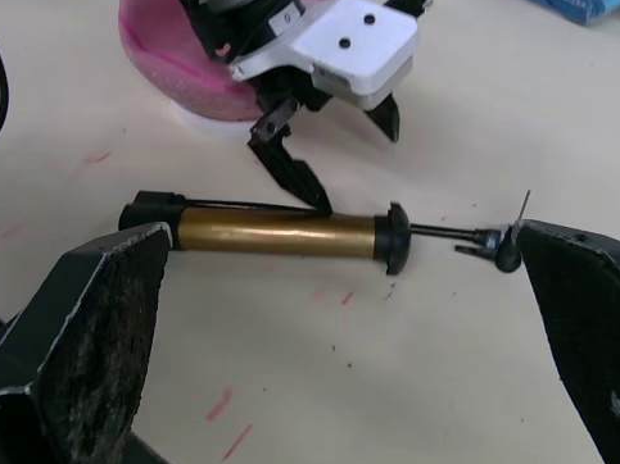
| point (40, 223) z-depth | 0.342 metres |
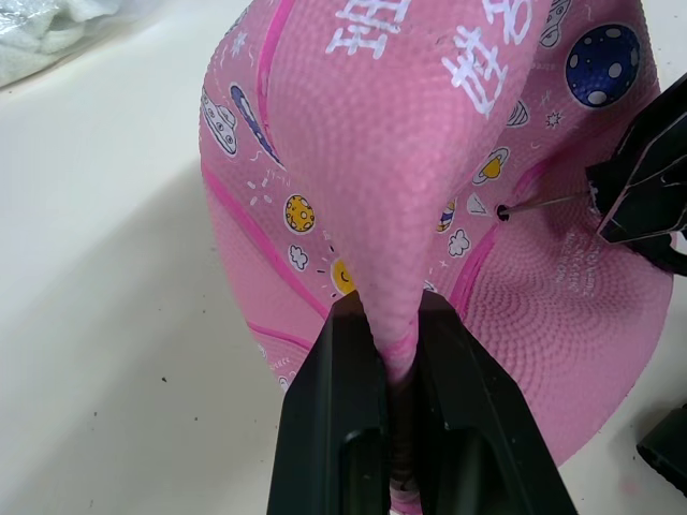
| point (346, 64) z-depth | 0.067 metres |
